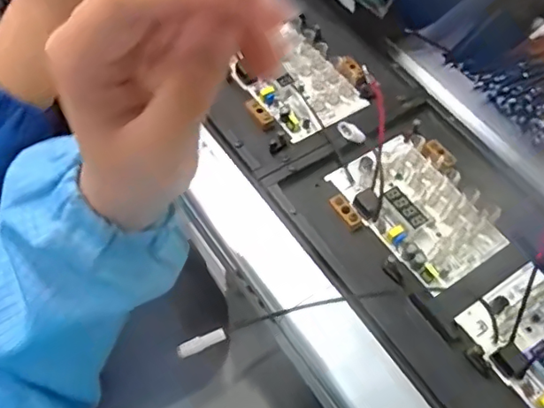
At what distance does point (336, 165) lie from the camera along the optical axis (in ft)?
1.552

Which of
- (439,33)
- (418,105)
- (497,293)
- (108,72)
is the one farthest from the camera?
(439,33)

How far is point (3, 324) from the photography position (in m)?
0.272

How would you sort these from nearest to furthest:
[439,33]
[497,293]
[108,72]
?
[108,72]
[497,293]
[439,33]

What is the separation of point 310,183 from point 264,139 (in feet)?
0.194

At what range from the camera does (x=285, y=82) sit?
20.16 inches

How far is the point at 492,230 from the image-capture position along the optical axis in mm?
439

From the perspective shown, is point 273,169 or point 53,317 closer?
point 53,317

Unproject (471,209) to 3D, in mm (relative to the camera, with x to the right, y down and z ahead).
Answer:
(168, 5, 444)

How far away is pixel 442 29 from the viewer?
23.72 inches

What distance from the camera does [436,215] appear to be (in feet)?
1.471

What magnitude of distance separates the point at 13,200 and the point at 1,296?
2.21 inches

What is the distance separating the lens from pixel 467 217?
444mm

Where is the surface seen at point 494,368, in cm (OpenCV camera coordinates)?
(16.0, 11.9, 37.8)

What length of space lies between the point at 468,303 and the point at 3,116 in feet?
1.267

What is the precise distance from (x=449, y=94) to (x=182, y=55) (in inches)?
16.59

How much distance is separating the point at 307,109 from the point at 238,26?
338 mm

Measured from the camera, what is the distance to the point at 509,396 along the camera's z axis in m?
0.368

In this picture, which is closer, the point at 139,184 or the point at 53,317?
the point at 139,184

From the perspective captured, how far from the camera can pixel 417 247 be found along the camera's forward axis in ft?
1.374

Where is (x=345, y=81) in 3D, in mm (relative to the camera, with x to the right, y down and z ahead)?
(72, -119, 520)

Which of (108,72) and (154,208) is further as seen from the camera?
(154,208)

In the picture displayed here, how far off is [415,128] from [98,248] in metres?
0.337
